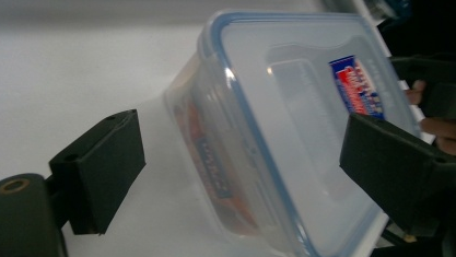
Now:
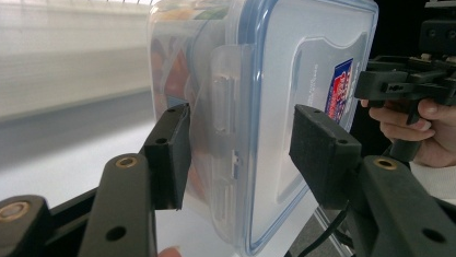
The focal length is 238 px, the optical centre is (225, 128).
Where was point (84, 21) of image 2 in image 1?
out of view
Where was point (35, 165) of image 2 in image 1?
[43, 34]
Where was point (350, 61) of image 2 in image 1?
moved
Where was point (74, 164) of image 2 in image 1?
[109, 49]
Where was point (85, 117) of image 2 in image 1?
out of view
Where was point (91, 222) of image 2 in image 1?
on the gripper
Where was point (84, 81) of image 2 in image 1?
out of view
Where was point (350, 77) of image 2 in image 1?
moved
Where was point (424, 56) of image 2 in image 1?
out of view
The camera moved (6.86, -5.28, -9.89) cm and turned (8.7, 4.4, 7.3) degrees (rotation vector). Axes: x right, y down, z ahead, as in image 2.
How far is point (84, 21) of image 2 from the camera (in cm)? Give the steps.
In image 1: out of view, so can't triangulate
Estimated depth: about 31.7 cm
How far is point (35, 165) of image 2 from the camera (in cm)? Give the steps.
In image 1: (43, 34)
Lens distortion: small
With the camera's turn undone = (43, 34) rotated by (-8.7, -4.4, -7.3) degrees = (12, 94)
Shift in y = 94 - 165 = -71 px
Pixels from centre = 94 - 128 = -34 px
Depth = (focal length * move down - pixels from centre * move ahead) / shift = (238 * (-5.28) - (-34) * (-9.89)) / (-71) = (-1256.64 - 336.26) / (-71) = -1592.9 / (-71) = 22.4 cm
